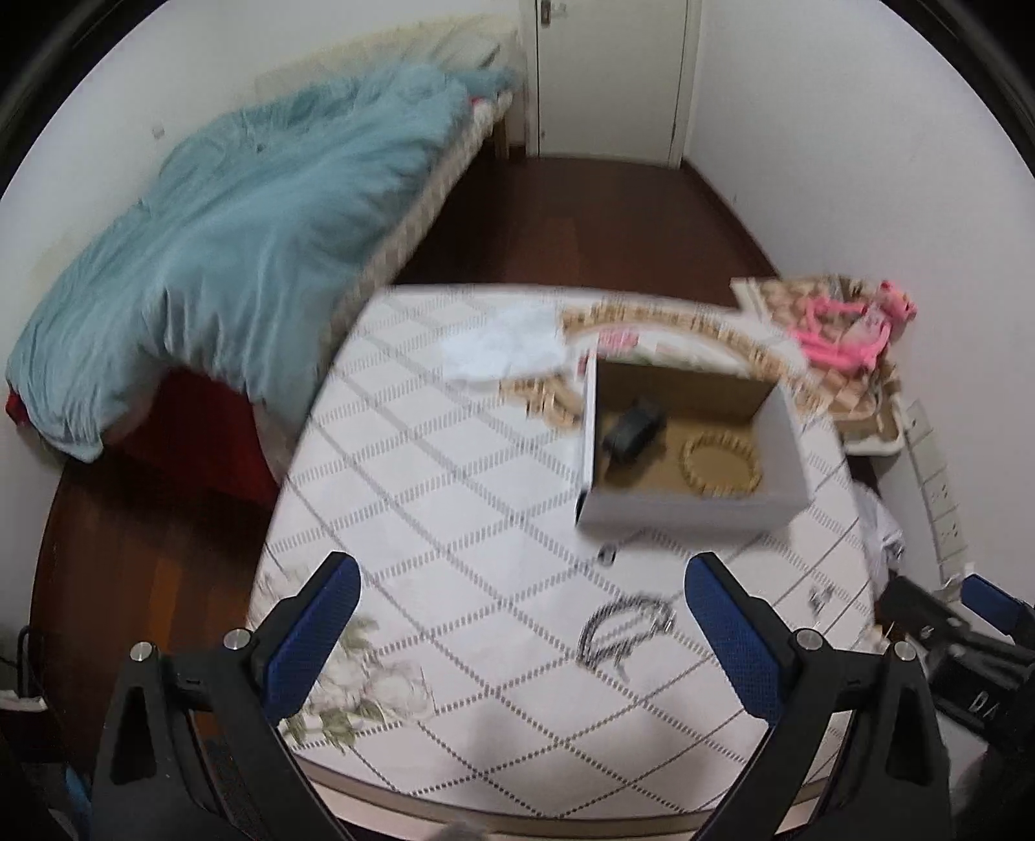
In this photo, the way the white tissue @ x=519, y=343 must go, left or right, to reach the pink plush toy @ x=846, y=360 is right.
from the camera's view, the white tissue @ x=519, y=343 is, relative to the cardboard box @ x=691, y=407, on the left.
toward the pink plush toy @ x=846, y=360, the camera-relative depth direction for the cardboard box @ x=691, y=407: farther
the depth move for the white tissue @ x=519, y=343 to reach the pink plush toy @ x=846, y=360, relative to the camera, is farther
